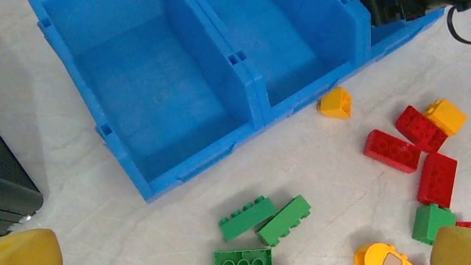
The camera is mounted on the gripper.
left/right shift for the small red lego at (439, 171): Right by 24.7 centimeters.
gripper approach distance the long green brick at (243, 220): 24.2 centimeters.
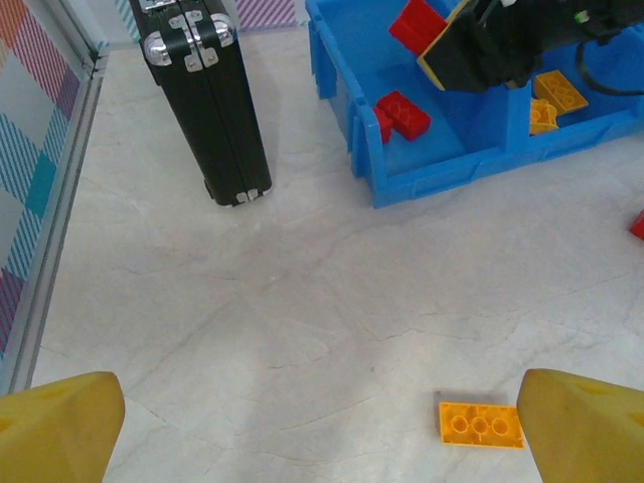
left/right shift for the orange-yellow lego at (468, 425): Right by 12.4 centimeters.
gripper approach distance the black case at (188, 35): 23.0 centimeters.
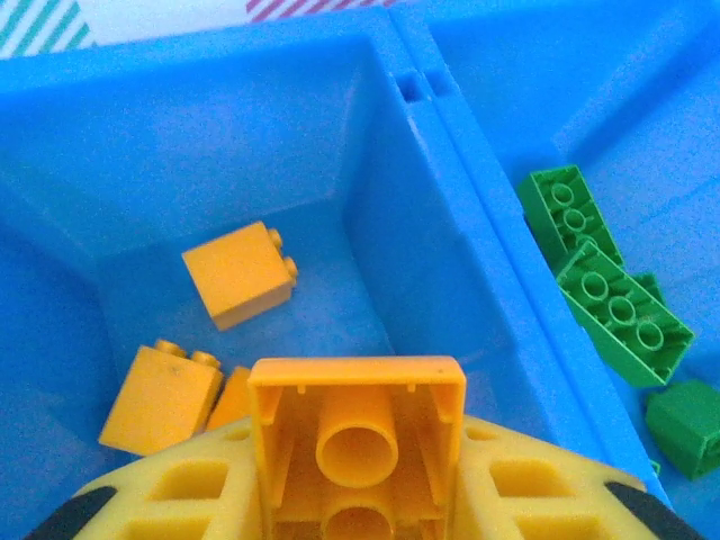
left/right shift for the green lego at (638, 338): Right by 12.7 centimeters.
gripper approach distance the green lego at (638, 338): 9.5 centimeters.
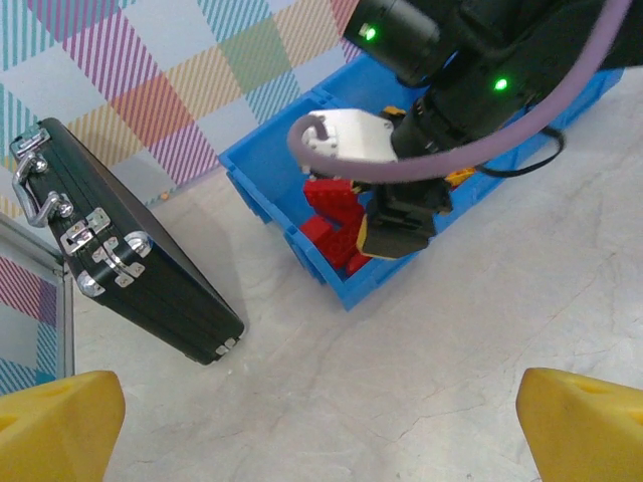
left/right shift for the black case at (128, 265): Left by 14.5 centimeters.
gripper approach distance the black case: 19.7 centimeters.
